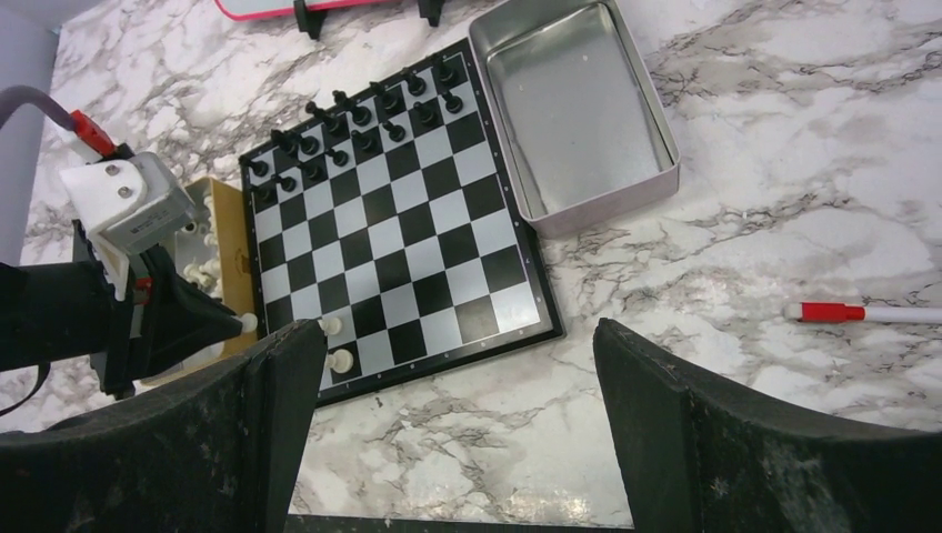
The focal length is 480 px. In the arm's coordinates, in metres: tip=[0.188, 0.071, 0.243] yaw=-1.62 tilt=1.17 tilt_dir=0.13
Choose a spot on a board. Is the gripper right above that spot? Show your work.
Board: at (393, 249)
Where the gripper would land: (588, 368)
Gap right in the image ≈ -0.155 m
Gap up in the image ≈ 0.104 m
Image right, in the arm's axes = (cos(yaw), sin(yaw)) = (cos(-1.62), sin(-1.62)) = (-0.049, -0.999)
Image up, in the arm's axes = (-sin(yaw), cos(yaw)) = (0.999, -0.049)
Move = gap right × image right + gap up × image up = -0.155 × (-0.049, -0.999) + 0.104 × (0.999, -0.049) = (0.111, 0.150) m
New position = tip + move = (0.188, 0.071) + (0.111, 0.150) = (0.299, 0.221) m
Distance to move = √(0.111² + 0.150²) = 0.187 m
Lined up (within 0.02 m)? 0.187 ≥ 0.02, so no
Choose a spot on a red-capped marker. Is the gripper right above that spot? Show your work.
Red-capped marker: at (809, 311)
Where the gripper would land: (588, 368)
Gap right in the image ≈ 0.142 m
Gap up in the image ≈ 0.030 m
Image right, in the arm's axes = (cos(yaw), sin(yaw)) = (cos(-1.62), sin(-1.62)) = (-0.049, -0.999)
Image up, in the arm's axes = (-sin(yaw), cos(yaw)) = (0.999, -0.049)
Move = gap right × image right + gap up × image up = 0.142 × (-0.049, -0.999) + 0.030 × (0.999, -0.049) = (0.023, -0.143) m
New position = tip + move = (0.188, 0.071) + (0.023, -0.143) = (0.211, -0.072) m
Distance to move = √(0.023² + (-0.143)²) = 0.145 m
Lined up (within 0.02 m)? 0.145 ≥ 0.02, so no
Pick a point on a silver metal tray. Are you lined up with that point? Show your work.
Silver metal tray: at (583, 130)
Where the gripper would land: (588, 368)
Gap right in the image ≈ 0.011 m
Gap up in the image ≈ 0.189 m
Image right, in the arm's axes = (cos(yaw), sin(yaw)) = (cos(-1.62), sin(-1.62)) = (-0.049, -0.999)
Image up, in the arm's axes = (-sin(yaw), cos(yaw)) = (0.999, -0.049)
Move = gap right × image right + gap up × image up = 0.011 × (-0.049, -0.999) + 0.189 × (0.999, -0.049) = (0.188, -0.020) m
New position = tip + move = (0.188, 0.071) + (0.188, -0.020) = (0.376, 0.051) m
Distance to move = √(0.188² + (-0.020)²) = 0.189 m
Lined up (within 0.02 m)? 0.189 ≥ 0.02, so no
